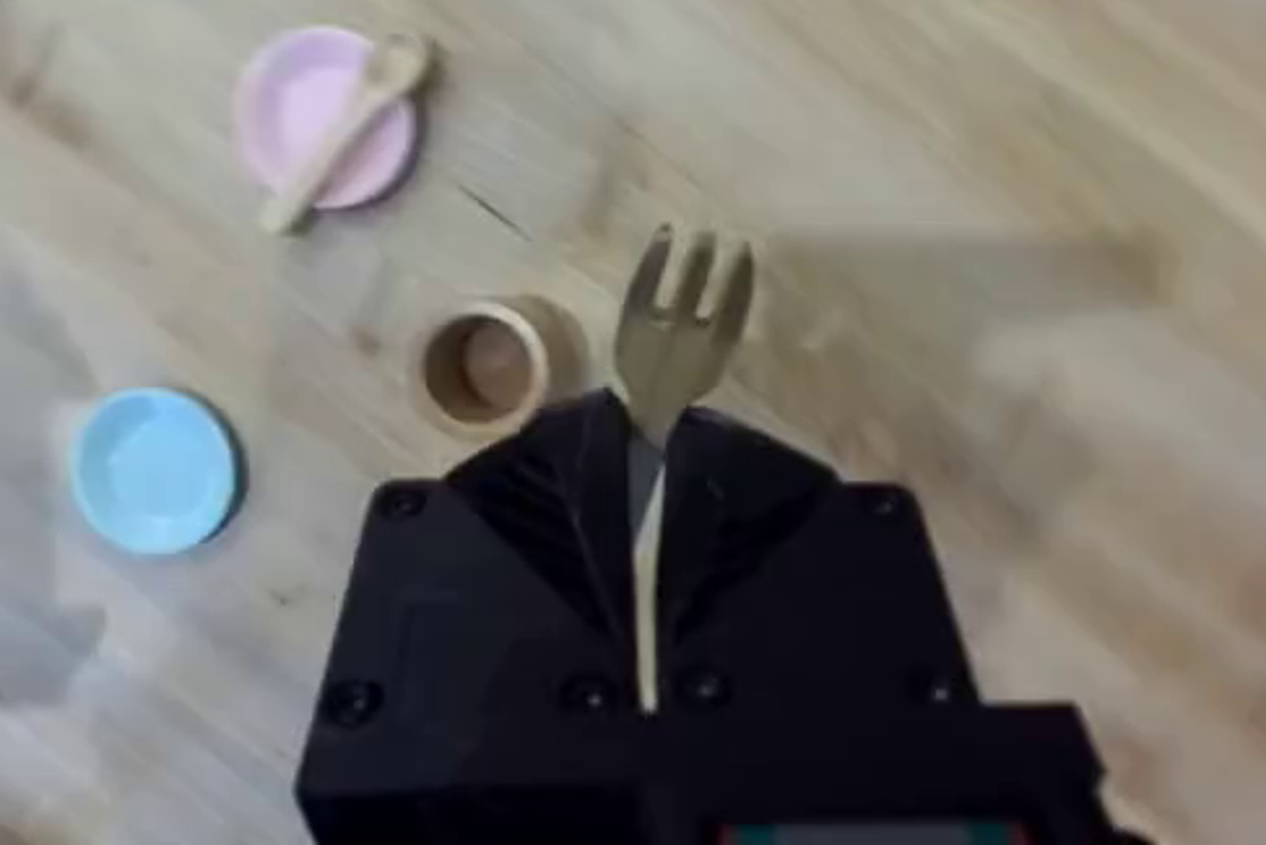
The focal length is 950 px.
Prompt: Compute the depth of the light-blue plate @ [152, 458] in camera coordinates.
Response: Close to 44.8cm.

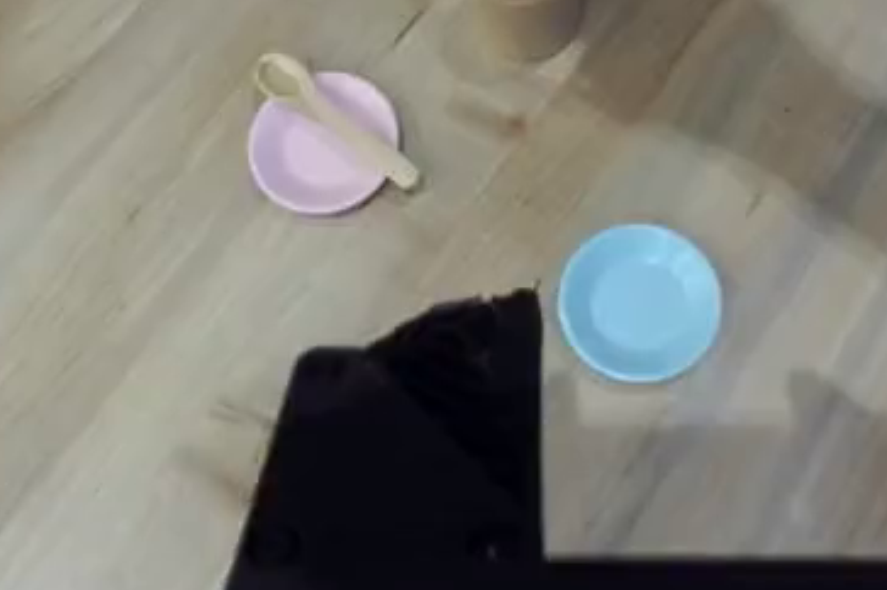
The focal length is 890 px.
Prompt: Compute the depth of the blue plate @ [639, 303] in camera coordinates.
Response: Close to 43.7cm.

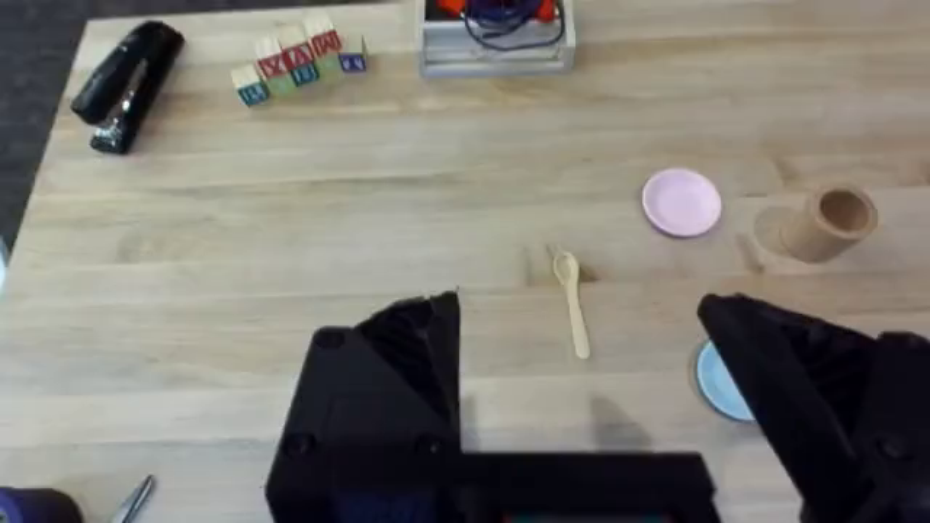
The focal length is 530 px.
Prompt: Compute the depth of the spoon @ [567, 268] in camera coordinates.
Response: Close to 53.8cm.

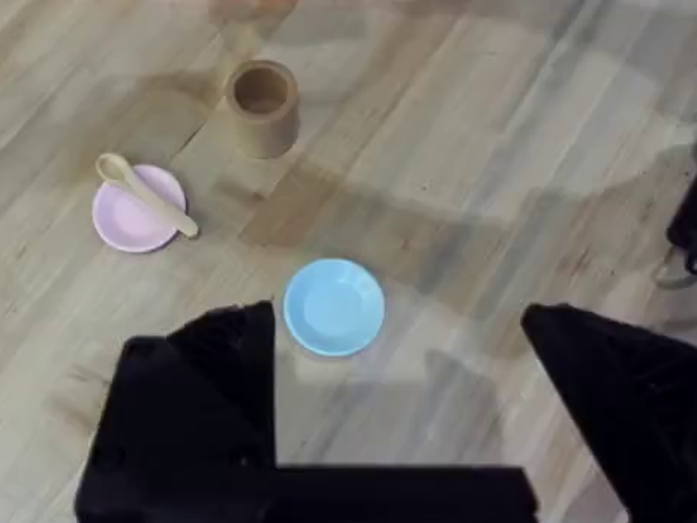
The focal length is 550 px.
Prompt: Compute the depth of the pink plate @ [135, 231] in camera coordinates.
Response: Close to 46.3cm.

